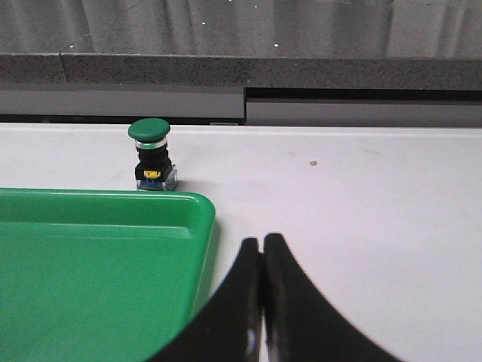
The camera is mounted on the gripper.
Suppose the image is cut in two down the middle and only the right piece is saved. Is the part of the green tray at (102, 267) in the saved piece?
no
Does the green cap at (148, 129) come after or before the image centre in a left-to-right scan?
before
